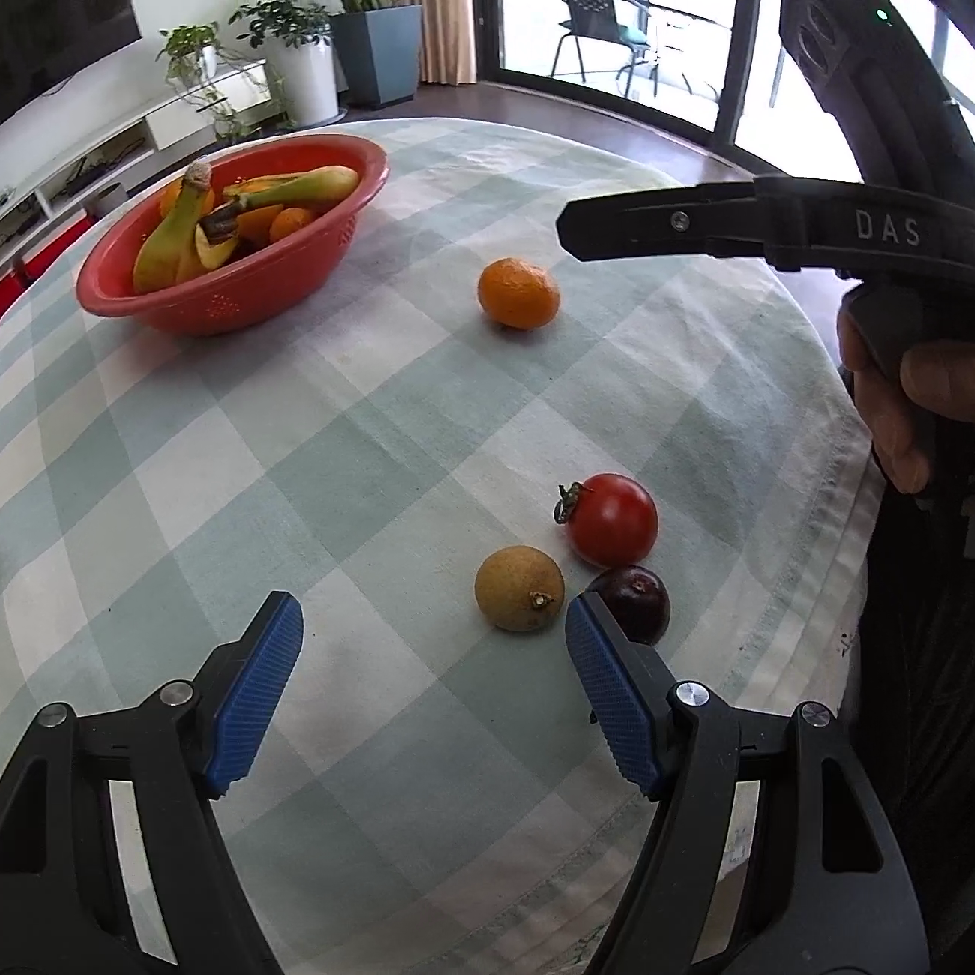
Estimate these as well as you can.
Query: Estimate how far the red tomato located at <611, 516> lies from the red bowl located at <253, 289> in the physical scene. (Unit: inches)
Result: 7.0 inches
Query: Which one is closer to the lens, the small brown-yellow round fruit located at <520, 583> or the red bowl, in this image?
Result: the small brown-yellow round fruit
Query: distance camera the dark purple fruit located at <632, 590>
(Unit: inches)
Result: 4.8 inches
